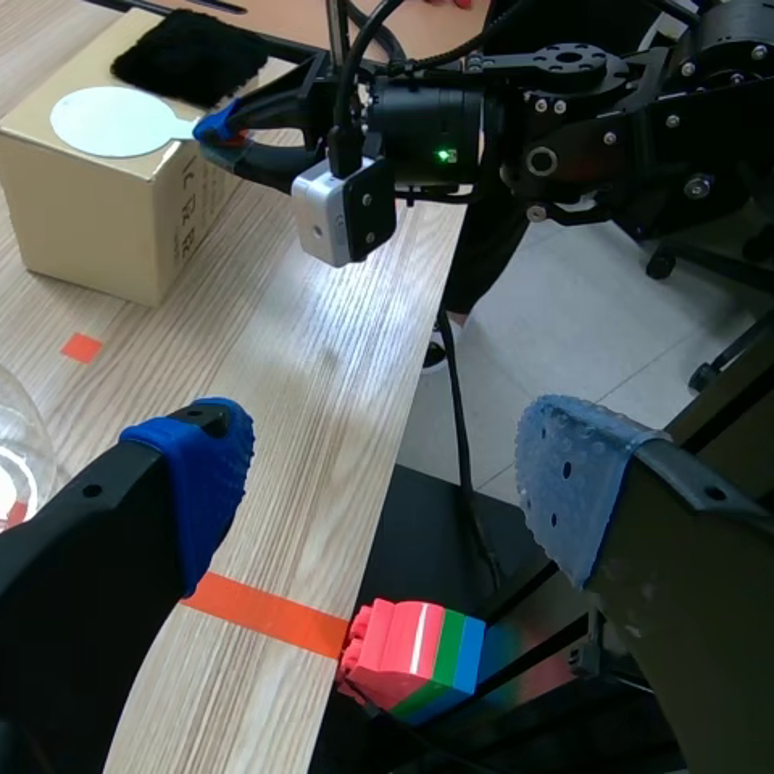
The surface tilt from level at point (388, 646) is 49°.
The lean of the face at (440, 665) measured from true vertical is 80°.
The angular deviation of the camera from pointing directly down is 40°.
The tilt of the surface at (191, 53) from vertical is 89°.
